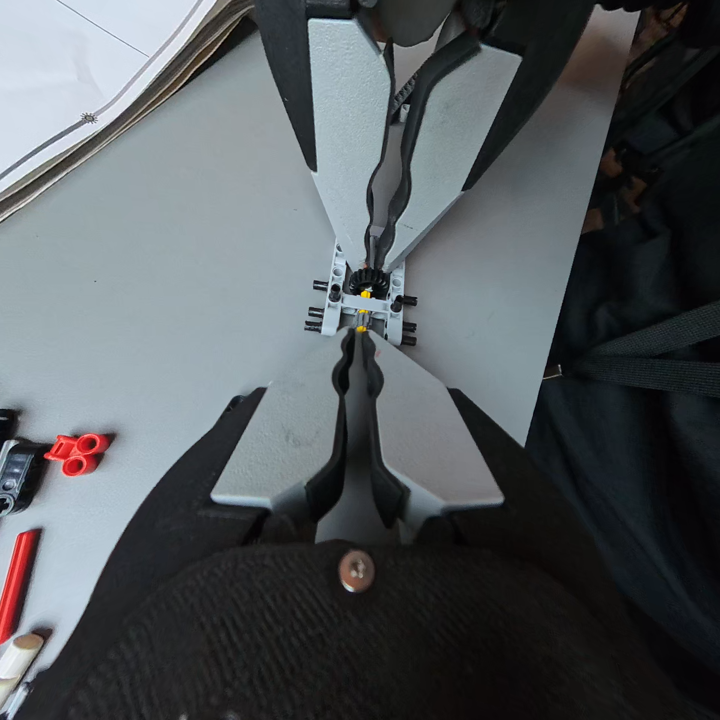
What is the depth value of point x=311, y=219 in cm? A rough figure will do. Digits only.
18

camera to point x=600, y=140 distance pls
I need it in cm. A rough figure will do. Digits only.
29

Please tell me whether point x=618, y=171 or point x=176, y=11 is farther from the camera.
point x=618, y=171

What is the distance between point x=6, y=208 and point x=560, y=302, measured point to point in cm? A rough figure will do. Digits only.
31

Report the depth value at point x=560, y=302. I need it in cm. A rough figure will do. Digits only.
21

